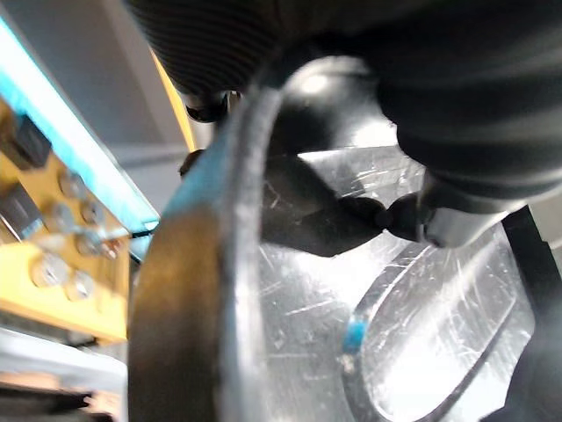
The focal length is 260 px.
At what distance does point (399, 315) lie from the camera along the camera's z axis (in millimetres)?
133

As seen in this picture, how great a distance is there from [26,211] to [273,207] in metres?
0.747

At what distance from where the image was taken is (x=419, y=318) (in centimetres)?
14.0

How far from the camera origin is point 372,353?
0.122 metres

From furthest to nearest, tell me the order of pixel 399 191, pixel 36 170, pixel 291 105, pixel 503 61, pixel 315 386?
pixel 36 170 > pixel 399 191 > pixel 315 386 > pixel 291 105 > pixel 503 61

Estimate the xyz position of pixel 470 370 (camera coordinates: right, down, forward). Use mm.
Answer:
(109, 90, 161)

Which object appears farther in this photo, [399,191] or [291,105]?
[399,191]

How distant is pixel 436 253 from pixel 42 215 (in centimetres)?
84.8

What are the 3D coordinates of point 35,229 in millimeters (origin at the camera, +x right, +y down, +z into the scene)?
(-596, 18, 621)

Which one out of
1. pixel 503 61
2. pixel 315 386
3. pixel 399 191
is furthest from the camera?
pixel 399 191

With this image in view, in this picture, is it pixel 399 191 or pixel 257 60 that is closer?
pixel 257 60

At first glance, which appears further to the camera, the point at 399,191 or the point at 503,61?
the point at 399,191

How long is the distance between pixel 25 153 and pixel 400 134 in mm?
873

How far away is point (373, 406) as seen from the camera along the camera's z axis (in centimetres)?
12.0

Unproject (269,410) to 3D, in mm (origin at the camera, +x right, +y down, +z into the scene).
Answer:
(-6, 61, 86)

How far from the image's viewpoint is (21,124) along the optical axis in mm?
595

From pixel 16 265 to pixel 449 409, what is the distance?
2.575ft

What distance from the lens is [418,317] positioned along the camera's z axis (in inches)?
5.51

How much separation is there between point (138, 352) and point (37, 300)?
80.1cm

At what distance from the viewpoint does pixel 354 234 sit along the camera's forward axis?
12.0 centimetres

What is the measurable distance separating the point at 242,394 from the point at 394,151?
0.130m

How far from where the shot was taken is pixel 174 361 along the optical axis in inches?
1.58

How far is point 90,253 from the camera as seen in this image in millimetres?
826
